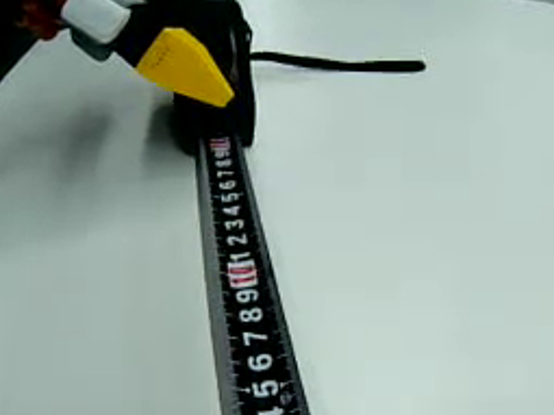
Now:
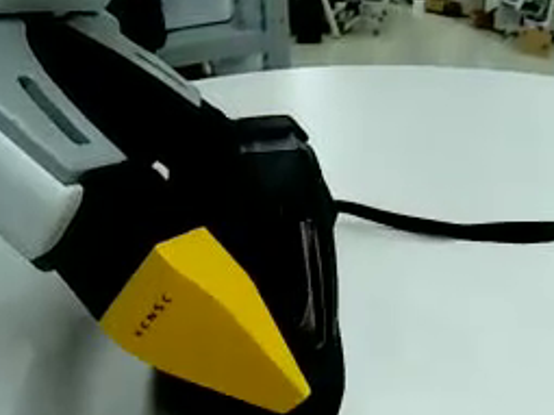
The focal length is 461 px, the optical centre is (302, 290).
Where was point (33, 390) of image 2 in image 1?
[65, 163]
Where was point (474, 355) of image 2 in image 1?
[346, 120]
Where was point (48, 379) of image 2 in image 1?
[75, 156]
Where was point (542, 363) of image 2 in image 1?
[393, 125]
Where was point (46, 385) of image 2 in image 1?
[74, 159]
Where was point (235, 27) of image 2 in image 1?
out of view
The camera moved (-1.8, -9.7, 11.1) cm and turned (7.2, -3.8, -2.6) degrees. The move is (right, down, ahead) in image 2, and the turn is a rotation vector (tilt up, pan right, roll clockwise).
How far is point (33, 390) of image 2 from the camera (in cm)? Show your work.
Same point in image 1: (65, 163)
Lens distortion: too large to triangulate
Depth ~ 16.8 cm
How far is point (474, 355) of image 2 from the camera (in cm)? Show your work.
Same point in image 1: (346, 120)
Lens distortion: too large to triangulate
Depth ~ 17.5 cm
